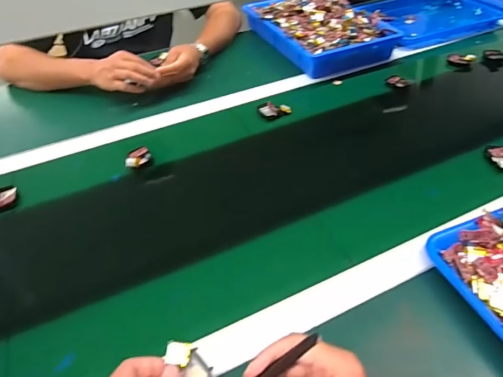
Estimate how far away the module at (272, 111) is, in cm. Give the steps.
Edge pixels: (260, 116), (290, 107)
True span ~ 6.0 cm
Span in the image = sqrt((290 - 260)**2 + (116 - 107)**2) = 31 px
Focal length ~ 380 px
Depth = focal length * true span / span in the image = 380 * 6.0 / 31 = 73.5 cm
